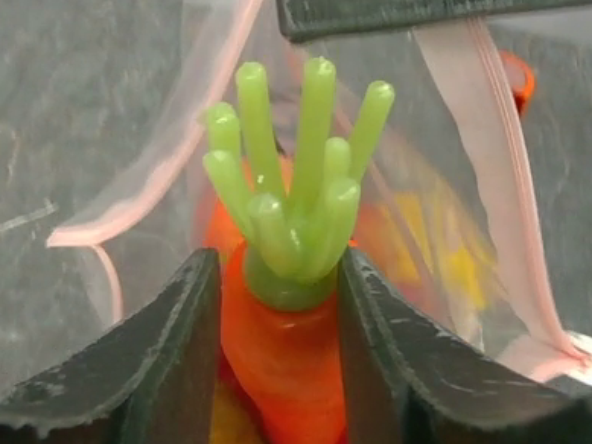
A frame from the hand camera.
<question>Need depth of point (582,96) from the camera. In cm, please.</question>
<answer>Depth: 54.3 cm.</answer>
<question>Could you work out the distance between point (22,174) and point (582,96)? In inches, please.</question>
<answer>That's roughly 17.8 in.</answer>
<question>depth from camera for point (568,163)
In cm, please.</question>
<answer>Somewhere near 49.6 cm.</answer>
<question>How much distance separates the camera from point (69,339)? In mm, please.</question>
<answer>Maybe 404 mm.</answer>
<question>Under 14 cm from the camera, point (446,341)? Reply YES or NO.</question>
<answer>YES</answer>
